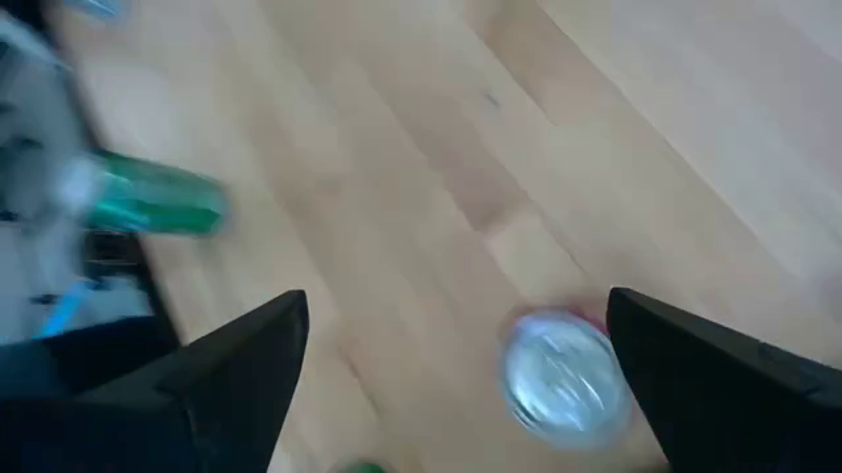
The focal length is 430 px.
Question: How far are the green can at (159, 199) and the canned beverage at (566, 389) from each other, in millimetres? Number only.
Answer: 362

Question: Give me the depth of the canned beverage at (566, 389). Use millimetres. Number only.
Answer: 297

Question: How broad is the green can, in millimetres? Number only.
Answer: 60

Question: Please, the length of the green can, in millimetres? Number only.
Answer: 109

